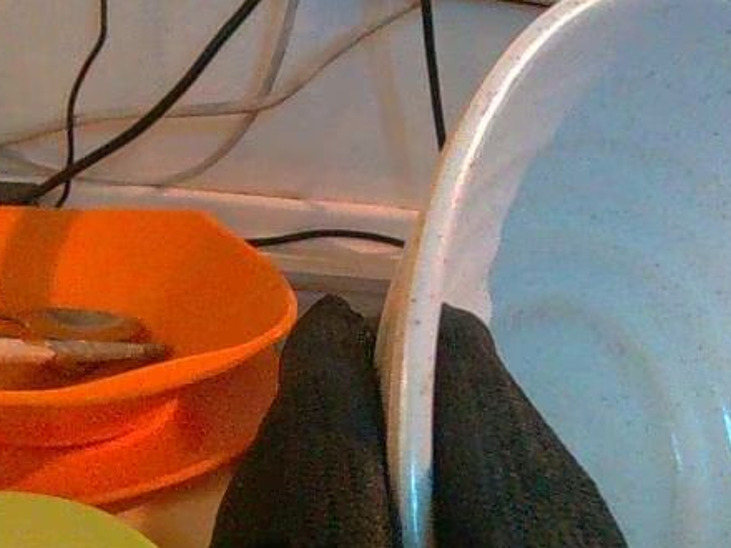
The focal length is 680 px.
The camera is separated from the spot at pixel 37,108 by 451 mm.
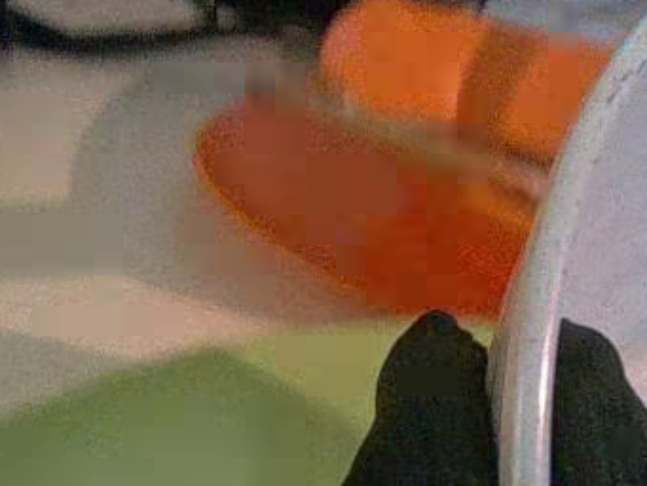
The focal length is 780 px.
The camera is separated from the spot at pixel 145,114 by 346 mm.
